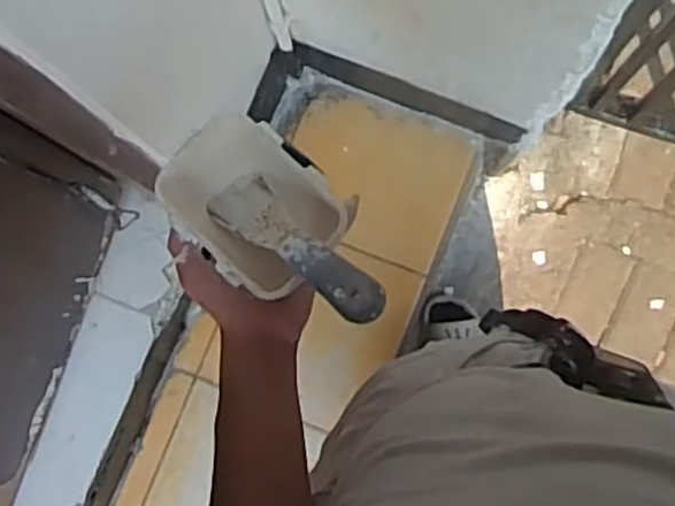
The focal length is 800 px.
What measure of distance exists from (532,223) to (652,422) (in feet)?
3.901

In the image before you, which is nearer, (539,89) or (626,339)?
(539,89)

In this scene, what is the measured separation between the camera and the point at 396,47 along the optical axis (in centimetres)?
109.0

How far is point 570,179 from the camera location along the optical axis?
61.33 inches

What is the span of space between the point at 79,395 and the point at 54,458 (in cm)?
9.7

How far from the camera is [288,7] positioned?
1099mm

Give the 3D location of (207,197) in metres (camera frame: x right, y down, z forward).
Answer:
(-0.104, -0.045, 0.643)

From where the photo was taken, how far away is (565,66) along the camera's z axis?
0.939 metres

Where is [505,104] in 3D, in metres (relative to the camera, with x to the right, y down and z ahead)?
(0.231, -0.205, 1.120)

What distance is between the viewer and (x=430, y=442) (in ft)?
1.488

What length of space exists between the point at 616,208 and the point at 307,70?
0.653 m

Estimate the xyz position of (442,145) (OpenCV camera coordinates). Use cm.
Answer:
(16.9, -17.4, 131.3)

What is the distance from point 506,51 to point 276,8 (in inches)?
13.08

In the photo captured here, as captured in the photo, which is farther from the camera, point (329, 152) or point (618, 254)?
point (618, 254)

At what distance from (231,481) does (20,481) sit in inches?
27.02

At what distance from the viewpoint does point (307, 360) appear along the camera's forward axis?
4.054 feet

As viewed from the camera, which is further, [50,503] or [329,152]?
[329,152]

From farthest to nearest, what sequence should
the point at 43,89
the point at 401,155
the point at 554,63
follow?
1. the point at 401,155
2. the point at 554,63
3. the point at 43,89

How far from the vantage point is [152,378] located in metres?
1.258

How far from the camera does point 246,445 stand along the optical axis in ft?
1.935

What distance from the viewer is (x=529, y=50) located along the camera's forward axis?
3.027ft

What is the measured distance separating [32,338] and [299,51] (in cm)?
61.5

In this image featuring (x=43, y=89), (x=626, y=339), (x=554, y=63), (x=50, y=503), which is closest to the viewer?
(x=43, y=89)
